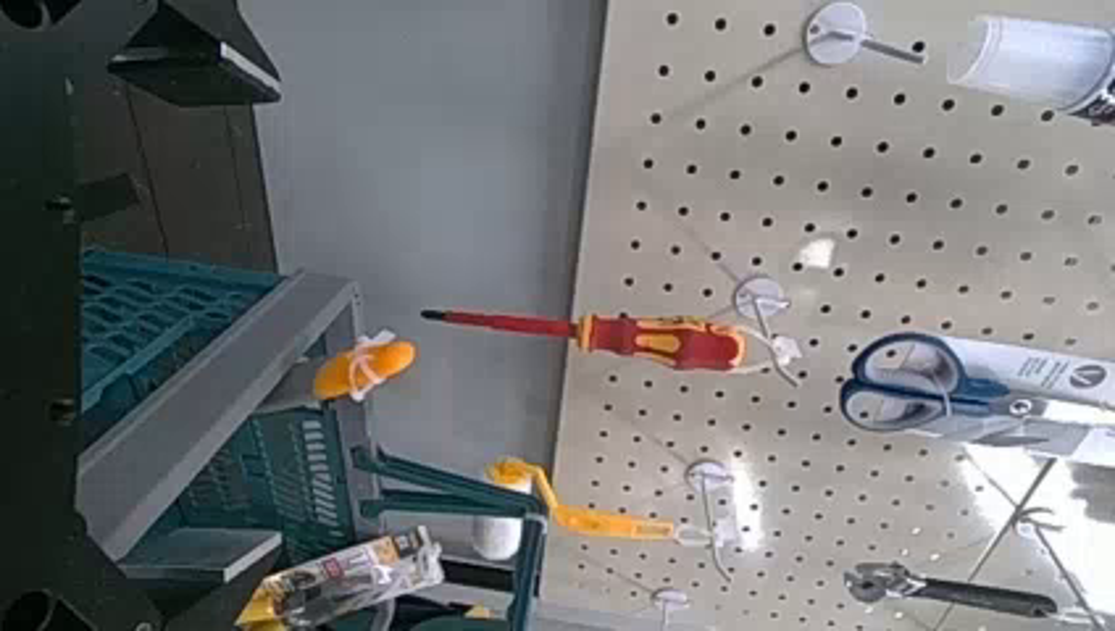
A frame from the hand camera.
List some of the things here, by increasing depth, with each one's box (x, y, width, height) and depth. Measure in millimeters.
- blue scissors: [842, 334, 273, 113]; 340 mm
- orange handled tool: [421, 310, 326, 61]; 350 mm
- beige pegboard: [544, 0, 571, 628]; 374 mm
- clear plastic package: [237, 526, 207, 102]; 395 mm
- white pegboard hook: [734, 276, 68, 110]; 416 mm
- pliers: [844, 563, 213, 55]; 428 mm
- yellow tool: [486, 457, 190, 85]; 434 mm
- white pegboard hook: [686, 460, 48, 124]; 502 mm
- white pegboard hook: [652, 589, 40, 42]; 584 mm

